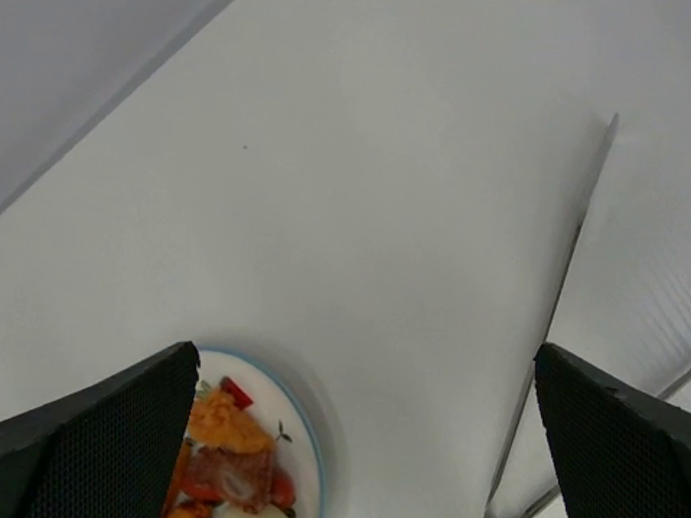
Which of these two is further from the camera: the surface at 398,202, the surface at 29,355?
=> the surface at 29,355
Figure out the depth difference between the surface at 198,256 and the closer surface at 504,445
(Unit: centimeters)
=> 12.5cm
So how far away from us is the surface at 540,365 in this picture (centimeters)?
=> 14.2cm
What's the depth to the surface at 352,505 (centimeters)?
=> 40.0cm
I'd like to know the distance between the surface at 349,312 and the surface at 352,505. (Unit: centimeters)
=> 13.9cm
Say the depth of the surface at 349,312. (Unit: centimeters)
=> 42.0cm
